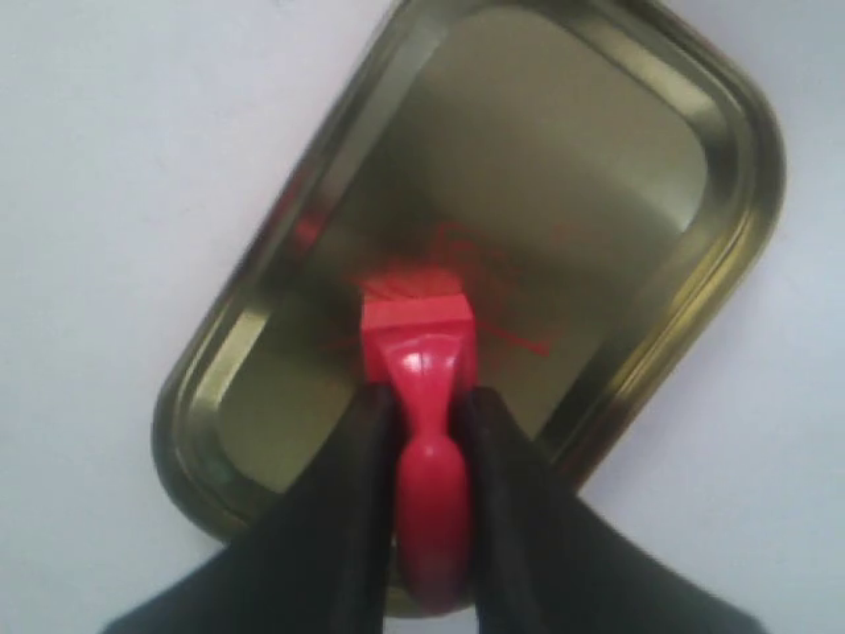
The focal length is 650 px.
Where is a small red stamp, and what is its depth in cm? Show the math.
Pixel: (417, 324)
Edge pixels: (415, 270), (432, 606)
Apparent span = √((432 - 415)² + (606 - 270)²) = 336 px
True span ≈ 6.5 cm
Distance from the camera = focal length × true span / apparent span = 650 × 6.5 / 336 = 12.6 cm
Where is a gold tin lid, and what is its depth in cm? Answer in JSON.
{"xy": [720, 225], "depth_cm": 14.2}
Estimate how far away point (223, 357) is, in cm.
14.1
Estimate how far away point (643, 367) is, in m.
0.15
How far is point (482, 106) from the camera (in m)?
0.13
